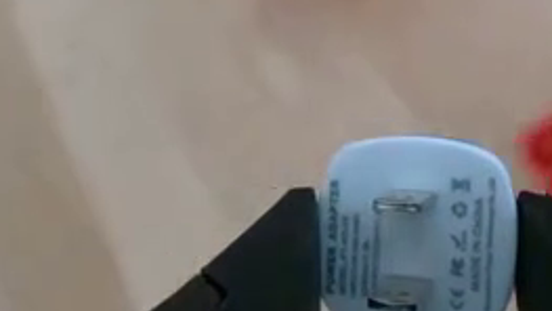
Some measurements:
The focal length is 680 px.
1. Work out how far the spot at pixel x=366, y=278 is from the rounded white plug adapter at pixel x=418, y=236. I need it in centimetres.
0.9 cm
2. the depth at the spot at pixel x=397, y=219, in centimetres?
9.4 cm
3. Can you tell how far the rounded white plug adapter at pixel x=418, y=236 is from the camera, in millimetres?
94 mm
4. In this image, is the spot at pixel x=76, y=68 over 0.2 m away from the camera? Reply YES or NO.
YES
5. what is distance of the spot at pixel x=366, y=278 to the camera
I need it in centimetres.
9.6 cm
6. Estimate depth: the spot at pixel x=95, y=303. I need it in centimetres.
29.3 cm
